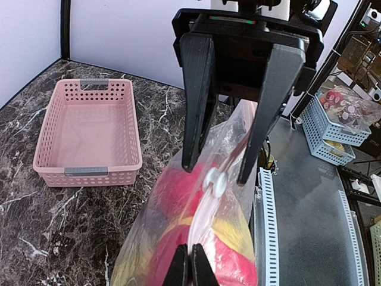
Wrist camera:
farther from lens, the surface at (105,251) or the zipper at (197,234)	surface at (105,251)
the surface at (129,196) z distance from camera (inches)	15.9
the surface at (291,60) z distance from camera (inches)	3.6
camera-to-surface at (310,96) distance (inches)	27.6
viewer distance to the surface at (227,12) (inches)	4.4
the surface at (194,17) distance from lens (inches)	4.8
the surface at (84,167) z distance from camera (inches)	12.9
